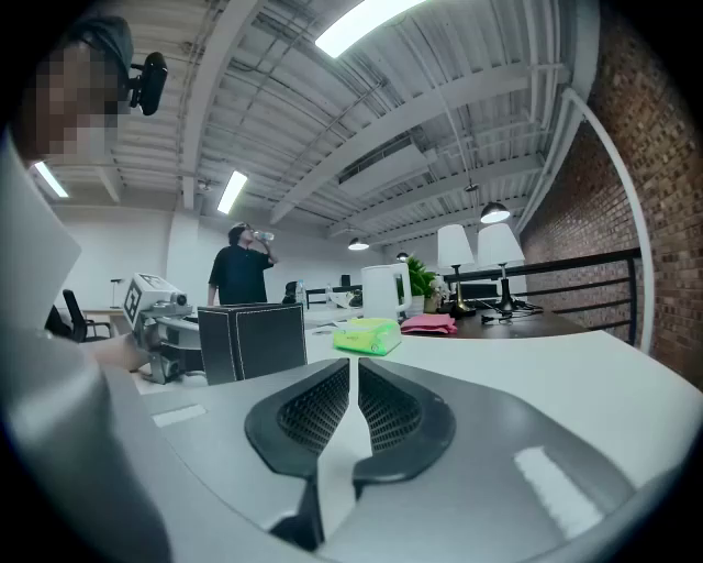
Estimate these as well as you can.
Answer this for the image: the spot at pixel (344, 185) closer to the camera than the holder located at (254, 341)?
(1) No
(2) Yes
(1)
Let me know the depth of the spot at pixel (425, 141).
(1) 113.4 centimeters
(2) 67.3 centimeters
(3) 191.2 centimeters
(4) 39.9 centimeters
(3)
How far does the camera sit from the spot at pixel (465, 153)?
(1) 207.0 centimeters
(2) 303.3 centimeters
(1)
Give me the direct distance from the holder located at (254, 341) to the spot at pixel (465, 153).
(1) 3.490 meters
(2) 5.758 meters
(1)
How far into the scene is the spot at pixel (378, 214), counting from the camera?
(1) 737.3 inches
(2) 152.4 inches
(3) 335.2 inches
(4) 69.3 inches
(2)
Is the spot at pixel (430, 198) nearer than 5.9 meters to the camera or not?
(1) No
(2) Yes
(2)
